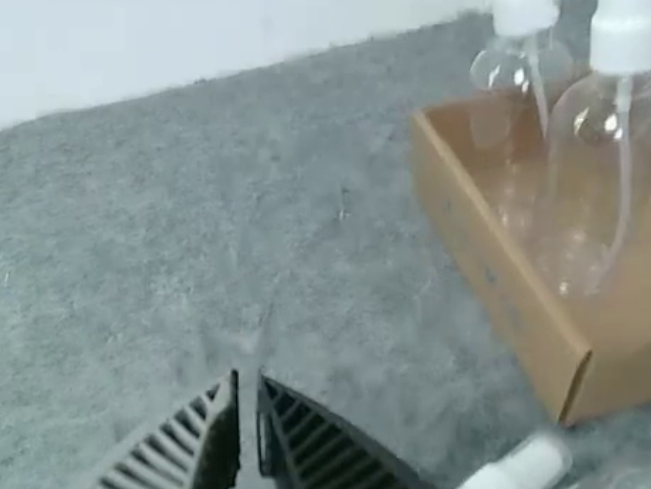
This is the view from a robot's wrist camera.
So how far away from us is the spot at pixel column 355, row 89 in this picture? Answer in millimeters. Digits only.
393

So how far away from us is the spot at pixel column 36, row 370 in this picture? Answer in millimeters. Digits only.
275

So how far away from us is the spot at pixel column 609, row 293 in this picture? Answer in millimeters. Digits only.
291

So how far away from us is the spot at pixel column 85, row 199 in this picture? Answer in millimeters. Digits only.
350

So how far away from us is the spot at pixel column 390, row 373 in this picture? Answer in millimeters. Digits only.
256

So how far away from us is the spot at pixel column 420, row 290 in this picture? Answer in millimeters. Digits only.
281

